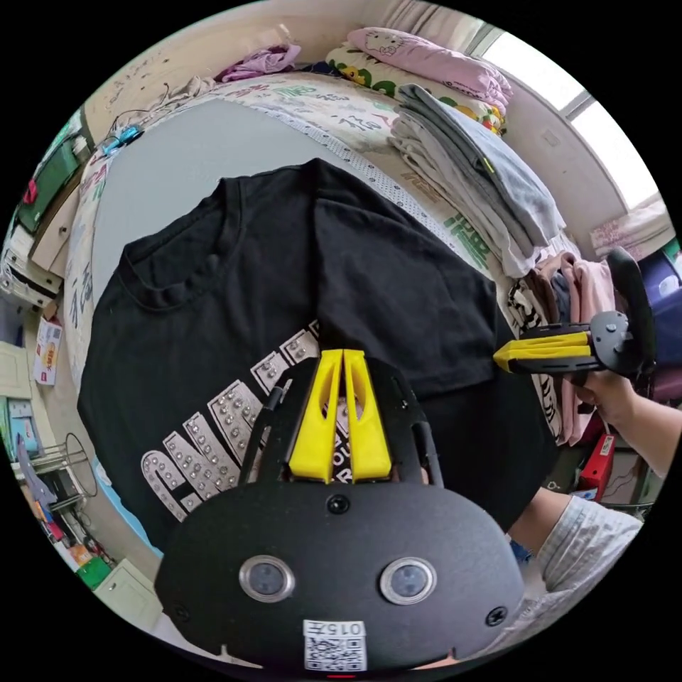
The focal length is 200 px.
1. Give the range difference of the point at (417, 217) relative to the point at (197, 246). Roughly is fine. Write numbers in words.
eighty-five millimetres
2. Give the range difference of the point at (283, 298) relative to the point at (378, 452). Roughly is fine. Write numbers in words.
ninety-three millimetres
3. Give the range difference of the point at (290, 239) relative to the point at (204, 385). Roughly is fine. Write numbers in words.
thirty-one millimetres
4. How far from the camera would you say the point at (197, 398) is? Roughly is fine. Write numbers in words.
one hundred thirty-five millimetres
5. Checking: how far is the point at (290, 239) from the point at (204, 385)? Roughly is fine. Write numbers in words.
one hundred fifty-one millimetres
